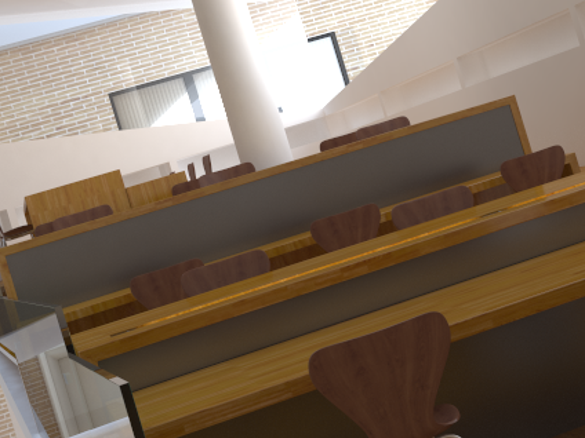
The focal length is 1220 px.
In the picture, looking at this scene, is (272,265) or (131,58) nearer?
(272,265)

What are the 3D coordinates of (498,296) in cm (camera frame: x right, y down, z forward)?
(62, 23, 368)

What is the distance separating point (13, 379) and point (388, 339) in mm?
5326

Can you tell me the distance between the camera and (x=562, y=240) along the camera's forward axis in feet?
14.3

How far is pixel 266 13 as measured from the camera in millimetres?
14477

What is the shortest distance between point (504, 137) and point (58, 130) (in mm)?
7676

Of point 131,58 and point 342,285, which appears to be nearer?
point 342,285

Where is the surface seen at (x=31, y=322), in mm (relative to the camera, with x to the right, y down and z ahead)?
(-1071, 425, 5038)

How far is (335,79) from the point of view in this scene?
13907 millimetres

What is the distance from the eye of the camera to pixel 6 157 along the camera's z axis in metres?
13.5

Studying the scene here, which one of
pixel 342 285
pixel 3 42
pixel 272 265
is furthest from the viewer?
pixel 3 42

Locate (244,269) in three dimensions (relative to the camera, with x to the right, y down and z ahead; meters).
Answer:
(-0.20, 0.21, 5.25)

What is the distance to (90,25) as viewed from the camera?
14.0 metres

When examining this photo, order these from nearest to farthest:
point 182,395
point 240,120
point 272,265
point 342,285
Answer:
point 182,395, point 342,285, point 272,265, point 240,120

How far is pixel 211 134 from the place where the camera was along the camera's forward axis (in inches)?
553

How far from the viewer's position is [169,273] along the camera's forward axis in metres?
6.17

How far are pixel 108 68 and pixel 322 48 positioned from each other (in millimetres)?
2481

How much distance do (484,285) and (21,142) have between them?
1031 centimetres

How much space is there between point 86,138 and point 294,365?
34.6 feet

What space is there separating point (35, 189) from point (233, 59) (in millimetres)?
4564

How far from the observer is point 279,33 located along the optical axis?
1451cm

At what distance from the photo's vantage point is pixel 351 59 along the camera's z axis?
1315cm

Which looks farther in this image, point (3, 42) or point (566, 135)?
point (3, 42)
